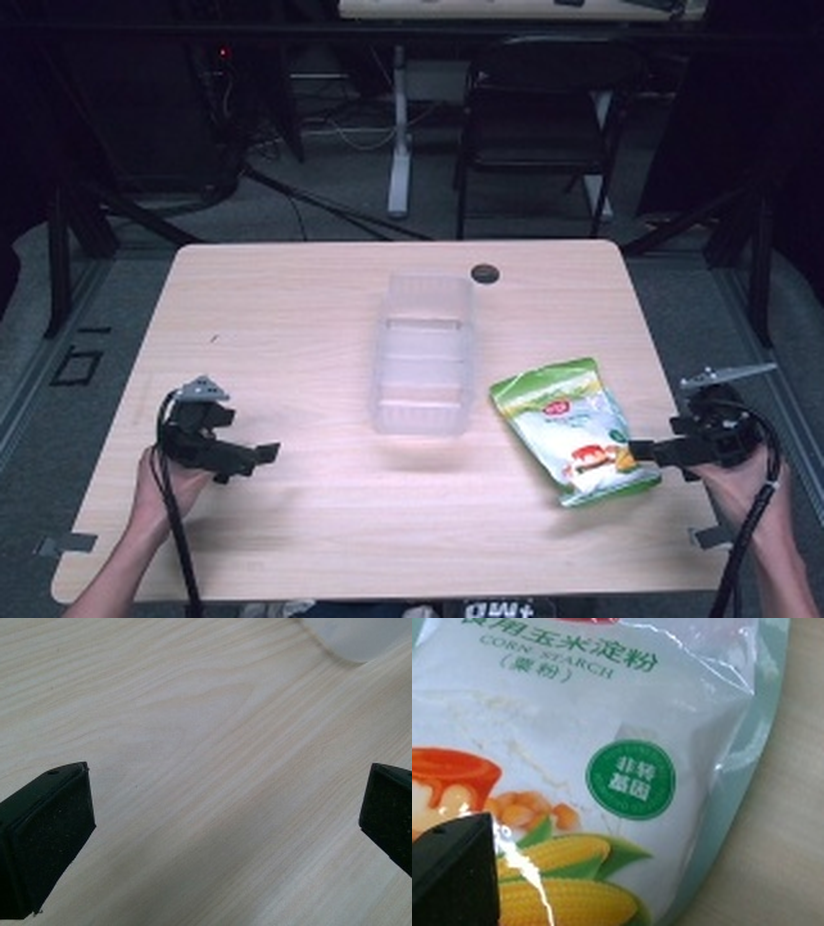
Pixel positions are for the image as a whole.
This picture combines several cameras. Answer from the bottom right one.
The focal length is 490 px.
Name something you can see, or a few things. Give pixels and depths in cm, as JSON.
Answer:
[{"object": "bag", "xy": [556, 765], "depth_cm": 13.5}]

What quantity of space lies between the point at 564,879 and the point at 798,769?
9.1 centimetres

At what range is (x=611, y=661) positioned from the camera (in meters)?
0.17

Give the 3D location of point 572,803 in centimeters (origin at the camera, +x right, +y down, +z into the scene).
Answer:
(-1.1, 0.8, 12.7)

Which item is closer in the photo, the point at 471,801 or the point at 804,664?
the point at 471,801

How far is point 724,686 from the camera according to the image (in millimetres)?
158

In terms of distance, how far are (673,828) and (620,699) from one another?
45 millimetres

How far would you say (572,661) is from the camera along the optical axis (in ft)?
0.54

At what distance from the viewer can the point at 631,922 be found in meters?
0.12

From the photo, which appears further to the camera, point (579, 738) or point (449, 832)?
point (579, 738)

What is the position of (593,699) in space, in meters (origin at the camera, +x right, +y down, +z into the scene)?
(-0.007, -0.022, 0.152)

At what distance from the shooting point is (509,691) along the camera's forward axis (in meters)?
0.15

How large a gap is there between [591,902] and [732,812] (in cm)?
5.5

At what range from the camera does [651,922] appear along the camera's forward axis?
12.7 cm

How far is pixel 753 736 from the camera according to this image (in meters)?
0.15

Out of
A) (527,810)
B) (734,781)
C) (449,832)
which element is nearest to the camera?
(449,832)

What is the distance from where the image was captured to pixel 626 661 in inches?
6.61

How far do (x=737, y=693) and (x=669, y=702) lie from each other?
0.02 meters
